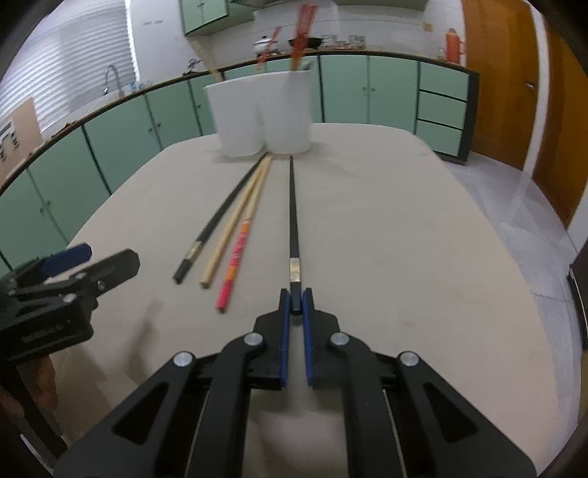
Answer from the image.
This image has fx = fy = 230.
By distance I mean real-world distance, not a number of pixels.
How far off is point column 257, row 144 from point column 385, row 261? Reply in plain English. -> Close to 26.4 centimeters.
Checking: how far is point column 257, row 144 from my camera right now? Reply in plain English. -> That's 32.2 centimeters.
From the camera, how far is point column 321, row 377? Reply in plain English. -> Depth: 6.1 centimeters.
